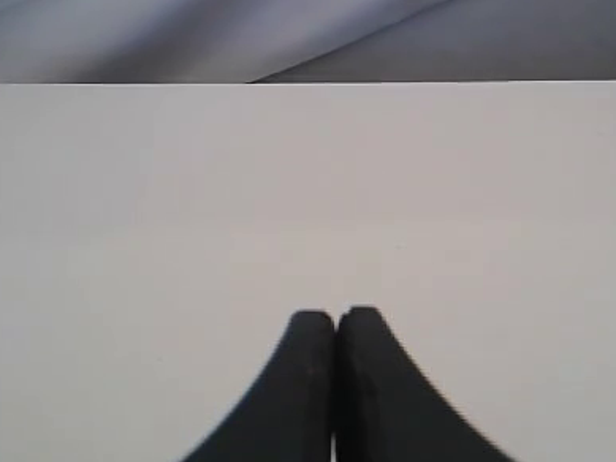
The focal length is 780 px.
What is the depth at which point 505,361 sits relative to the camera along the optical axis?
39.0cm

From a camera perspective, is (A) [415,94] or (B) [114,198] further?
(A) [415,94]

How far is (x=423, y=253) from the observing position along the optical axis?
0.468 m

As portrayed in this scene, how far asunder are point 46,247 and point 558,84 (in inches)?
17.86

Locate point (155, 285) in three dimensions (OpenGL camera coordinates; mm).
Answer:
(-85, -31, -444)

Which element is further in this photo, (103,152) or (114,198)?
(103,152)

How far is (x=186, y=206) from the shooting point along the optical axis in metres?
0.514

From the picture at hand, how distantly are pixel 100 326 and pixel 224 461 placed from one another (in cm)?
35.5

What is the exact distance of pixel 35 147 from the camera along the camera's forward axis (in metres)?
0.585

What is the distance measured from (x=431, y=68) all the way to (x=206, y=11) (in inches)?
11.31

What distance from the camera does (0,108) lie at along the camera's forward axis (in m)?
0.644

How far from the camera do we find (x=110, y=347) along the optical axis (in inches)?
15.84

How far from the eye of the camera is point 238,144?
589 millimetres

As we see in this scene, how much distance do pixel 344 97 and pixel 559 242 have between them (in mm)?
254

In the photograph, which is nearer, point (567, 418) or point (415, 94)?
point (567, 418)

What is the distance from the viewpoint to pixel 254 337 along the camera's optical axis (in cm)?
40.7

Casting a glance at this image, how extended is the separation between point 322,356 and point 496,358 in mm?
311

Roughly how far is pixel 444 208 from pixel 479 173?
2.25 inches

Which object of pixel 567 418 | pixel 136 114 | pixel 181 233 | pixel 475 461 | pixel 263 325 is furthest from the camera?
pixel 136 114

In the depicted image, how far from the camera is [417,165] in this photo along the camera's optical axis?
22.00 inches

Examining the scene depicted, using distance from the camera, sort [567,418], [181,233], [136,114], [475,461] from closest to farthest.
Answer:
1. [475,461]
2. [567,418]
3. [181,233]
4. [136,114]

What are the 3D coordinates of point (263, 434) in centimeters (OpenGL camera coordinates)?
(-0.4, -2.1, -8.1)

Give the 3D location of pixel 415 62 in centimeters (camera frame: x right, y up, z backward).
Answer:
(13.5, 21.2, -96.4)
